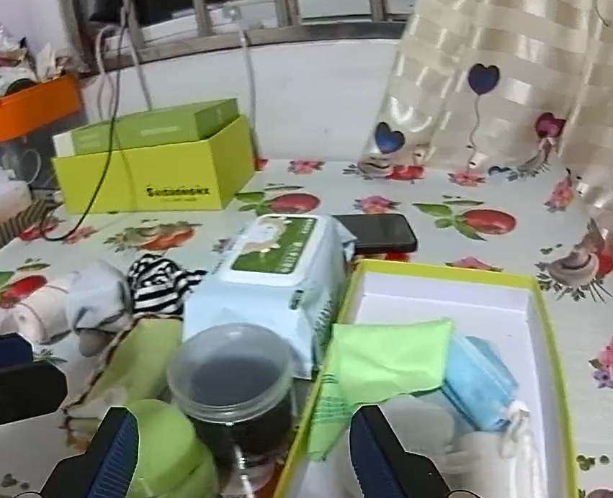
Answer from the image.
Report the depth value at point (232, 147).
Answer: It's 0.600 meters away.
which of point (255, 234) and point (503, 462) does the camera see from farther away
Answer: That's point (255, 234).
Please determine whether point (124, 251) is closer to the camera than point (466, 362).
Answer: No.
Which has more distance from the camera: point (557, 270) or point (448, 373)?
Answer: Point (557, 270) sits farther back.
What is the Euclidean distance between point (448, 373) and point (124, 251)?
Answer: ~0.385 meters
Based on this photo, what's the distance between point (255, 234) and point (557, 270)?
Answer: Roughly 0.293 meters.
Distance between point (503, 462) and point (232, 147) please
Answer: That's roughly 0.517 meters.
